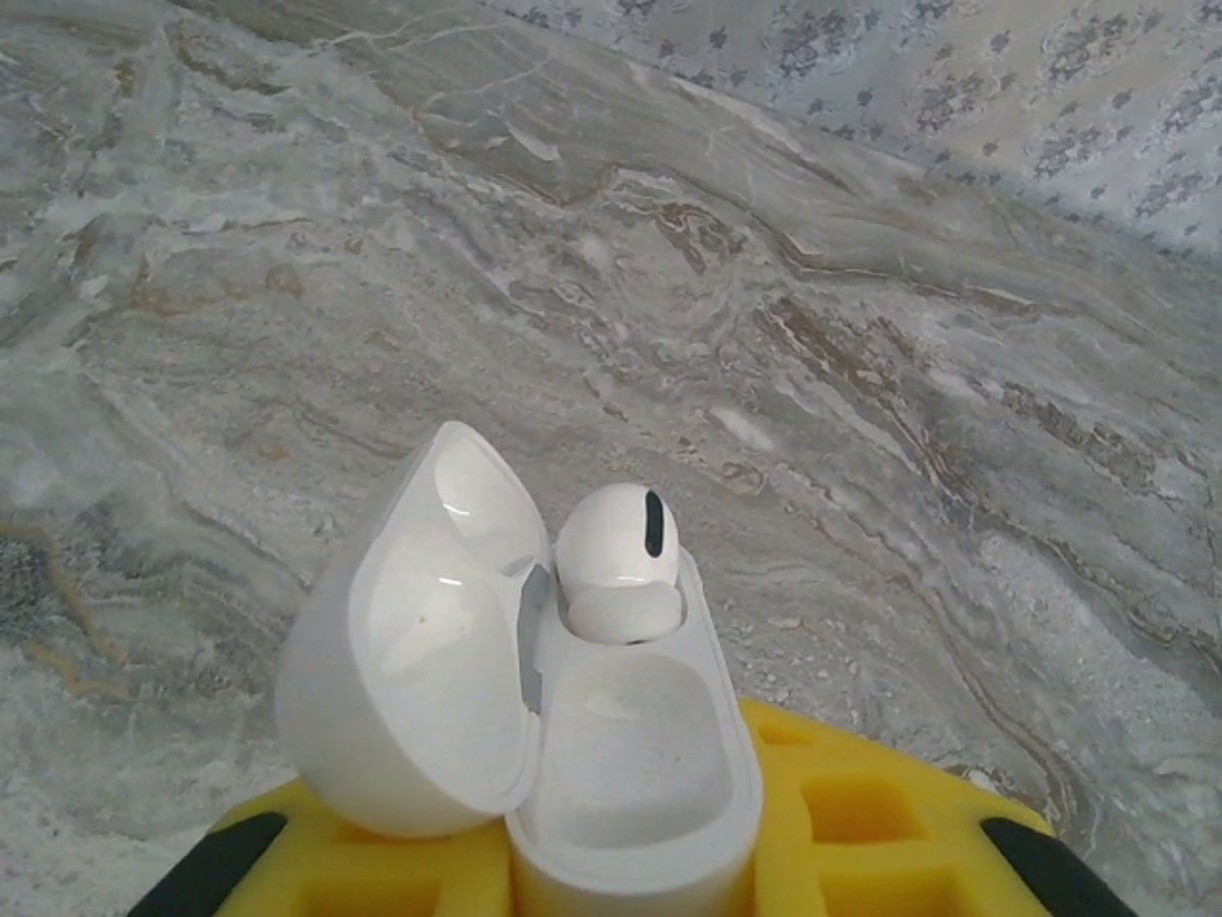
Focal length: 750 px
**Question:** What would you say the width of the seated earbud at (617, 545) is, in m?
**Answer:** Around 0.013 m across.

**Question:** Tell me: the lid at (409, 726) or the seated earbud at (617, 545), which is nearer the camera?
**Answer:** The lid, I think.

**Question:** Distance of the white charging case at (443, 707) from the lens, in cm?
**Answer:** The white charging case at (443, 707) sits about 5.8 cm away.

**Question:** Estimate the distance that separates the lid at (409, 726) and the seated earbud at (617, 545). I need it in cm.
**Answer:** Straight line: 3.3 cm.

